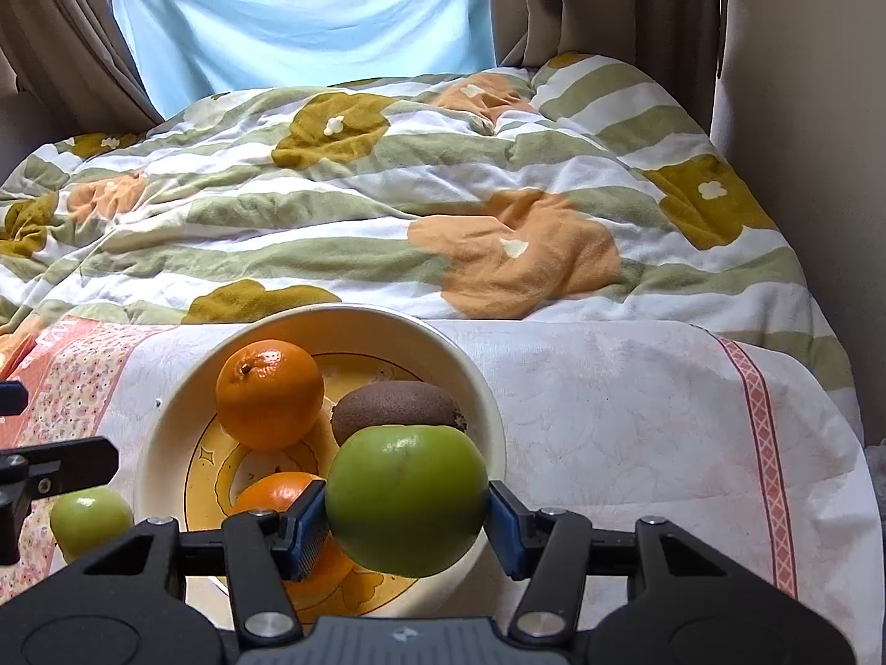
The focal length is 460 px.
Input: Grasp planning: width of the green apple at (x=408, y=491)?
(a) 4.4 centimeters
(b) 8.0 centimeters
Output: (a)
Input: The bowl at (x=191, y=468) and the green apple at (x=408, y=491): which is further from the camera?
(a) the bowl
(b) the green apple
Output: (a)
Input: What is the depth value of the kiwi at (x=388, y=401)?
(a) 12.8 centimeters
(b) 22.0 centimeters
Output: (b)
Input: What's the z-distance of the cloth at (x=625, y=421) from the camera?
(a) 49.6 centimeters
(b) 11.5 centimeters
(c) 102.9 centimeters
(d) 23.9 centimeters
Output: (d)
